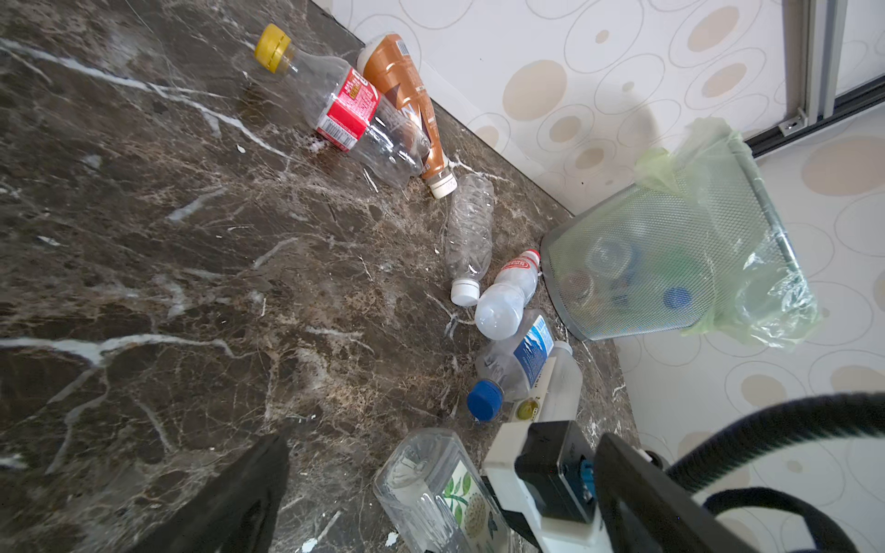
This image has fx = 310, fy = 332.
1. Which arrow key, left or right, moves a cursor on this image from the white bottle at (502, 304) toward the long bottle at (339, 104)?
left
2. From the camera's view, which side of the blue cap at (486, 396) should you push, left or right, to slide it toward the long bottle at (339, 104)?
right
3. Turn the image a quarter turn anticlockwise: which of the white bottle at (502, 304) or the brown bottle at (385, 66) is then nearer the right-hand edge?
the white bottle
